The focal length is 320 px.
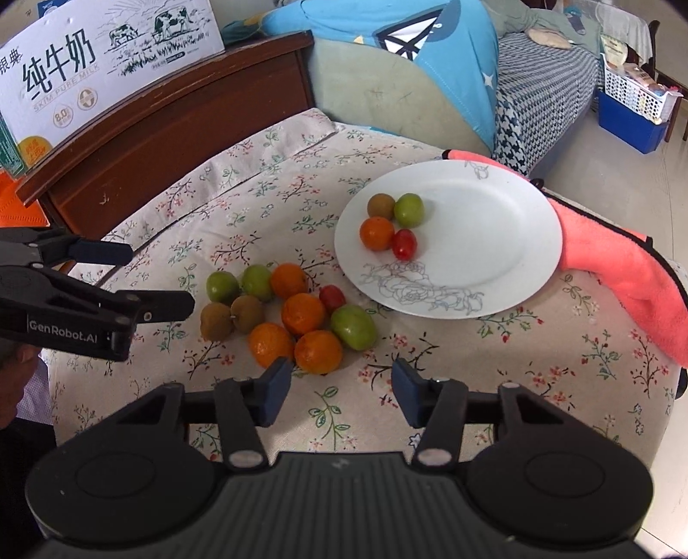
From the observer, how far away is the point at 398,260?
27.2 cm

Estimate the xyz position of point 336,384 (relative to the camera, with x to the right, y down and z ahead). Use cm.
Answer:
(-0.5, 7.1, 20.9)

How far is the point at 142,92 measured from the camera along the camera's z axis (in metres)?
0.31

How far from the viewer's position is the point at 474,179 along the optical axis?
31.0 cm

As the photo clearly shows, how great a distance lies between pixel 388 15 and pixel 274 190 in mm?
291

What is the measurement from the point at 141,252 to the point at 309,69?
1.366 ft

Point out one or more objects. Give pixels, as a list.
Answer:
- milk carton box [98,55]

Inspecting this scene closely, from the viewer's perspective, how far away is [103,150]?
30.2cm

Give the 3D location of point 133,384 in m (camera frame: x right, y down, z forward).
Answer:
(-0.190, 0.093, 0.232)

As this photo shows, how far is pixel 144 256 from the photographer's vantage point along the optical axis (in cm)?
36.2

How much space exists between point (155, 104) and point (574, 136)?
5.146 feet

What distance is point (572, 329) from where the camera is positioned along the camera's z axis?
8.02 inches

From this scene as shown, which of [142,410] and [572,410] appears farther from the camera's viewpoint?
[572,410]

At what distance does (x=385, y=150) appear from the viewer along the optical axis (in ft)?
1.41

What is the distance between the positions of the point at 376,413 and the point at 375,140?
1.300 feet

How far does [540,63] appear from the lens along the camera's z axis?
660mm

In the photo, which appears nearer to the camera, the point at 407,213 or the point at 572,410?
the point at 572,410

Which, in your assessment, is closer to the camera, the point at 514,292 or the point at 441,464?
the point at 441,464
